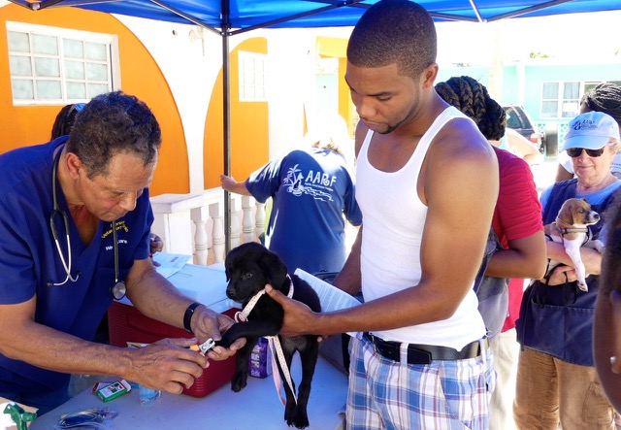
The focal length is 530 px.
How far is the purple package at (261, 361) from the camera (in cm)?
223.6
